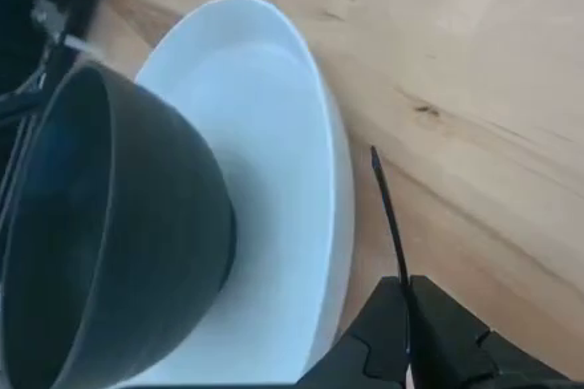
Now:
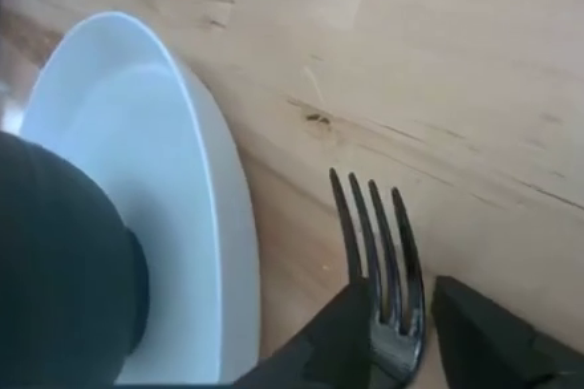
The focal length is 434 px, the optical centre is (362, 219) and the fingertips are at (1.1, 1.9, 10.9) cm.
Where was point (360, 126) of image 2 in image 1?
[470, 122]
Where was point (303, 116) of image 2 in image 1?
[412, 106]
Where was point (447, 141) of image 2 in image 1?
[555, 142]
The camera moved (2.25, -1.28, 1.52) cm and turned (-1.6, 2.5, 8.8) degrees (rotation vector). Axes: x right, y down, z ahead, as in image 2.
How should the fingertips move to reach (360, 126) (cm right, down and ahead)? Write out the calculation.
Match in image 1: (470, 122)
Lens distortion: small
Corrected for the turn = (470, 122) rotated by (1.6, -2.5, -8.8) degrees = (434, 96)
Disparity in x = 434 - 360 = 74 px
Pixels from centre = 434 - 362 = 72 px
Depth = (focal length · move right - pixels from centre · move ahead) / disparity = (434 · 2.25 - 72 · 1.52) / 74 = (976.5 - 109.44) / 74 = 867.06 / 74 = 11.7 cm
Right of the camera = (x - centre x) · depth / focal length = (360 - 362) · 11.7 / 434 = -0.1 cm
Down from the camera = (y - centre y) · depth / focal length = (126 - 219) · 11.7 / 434 = -2.5 cm
Offset = (right, down, depth) - fingertips = (-0.1, -2.5, 11.7) - (1.1, 1.9, 10.9) = (-1.2, -4.4, 0.8) cm
Between the fingers? no
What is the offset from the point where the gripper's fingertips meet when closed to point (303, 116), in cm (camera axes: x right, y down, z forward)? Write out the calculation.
Match in image 1: (412, 106)
Lens distortion: small
Corrected for the turn = (412, 106) rotated by (1.6, -2.5, -8.8) degrees = (374, 88)
Disparity in x = 374 - 303 = 71 px
Pixels from centre = 374 - 362 = 12 px
Depth = (focal length · move right - pixels from centre · move ahead) / disparity = (434 · 2.25 - 12 · 1.52) / 71 = (976.5 - 18.24) / 71 = 958.26 / 71 = 13.5 cm
Right of the camera = (x - centre x) · depth / focal length = (303 - 362) · 13.5 / 434 = -1.8 cm
Down from the camera = (y - centre y) · depth / focal length = (116 - 219) · 13.5 / 434 = -3.2 cm
Offset = (right, down, depth) - fingertips = (-1.8, -3.2, 13.5) - (1.1, 1.9, 10.9) = (-2.9, -5.1, 2.6) cm
Between the fingers? no
